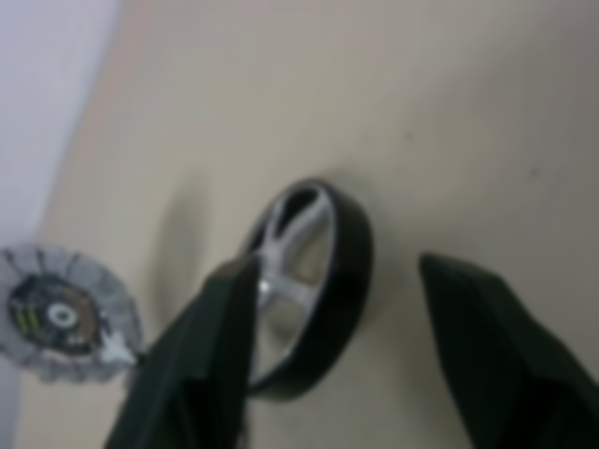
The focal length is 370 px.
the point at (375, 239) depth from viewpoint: 135 mm.
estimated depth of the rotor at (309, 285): 125 mm.
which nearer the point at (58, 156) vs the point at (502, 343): The point at (502, 343).
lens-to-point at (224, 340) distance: 65 mm.
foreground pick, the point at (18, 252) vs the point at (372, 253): The point at (372, 253).
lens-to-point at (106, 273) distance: 190 mm.
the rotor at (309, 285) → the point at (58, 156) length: 728 mm.
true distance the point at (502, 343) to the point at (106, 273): 183 mm.
